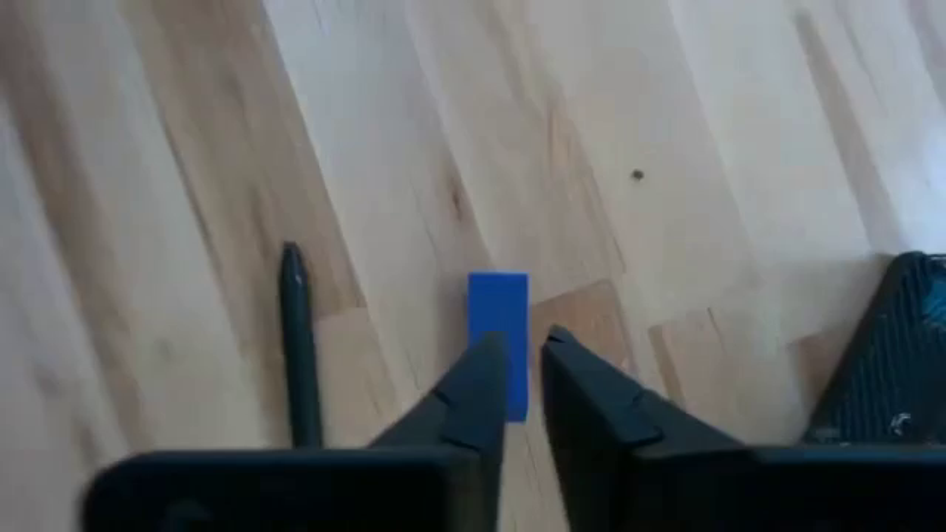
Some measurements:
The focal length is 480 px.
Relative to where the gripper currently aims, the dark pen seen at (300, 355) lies 7.0 cm left and 2.6 cm down.
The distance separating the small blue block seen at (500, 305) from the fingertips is 4.0 cm.
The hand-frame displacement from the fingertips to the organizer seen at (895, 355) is 13.2 cm right, 3.1 cm down and 4.9 cm forward.
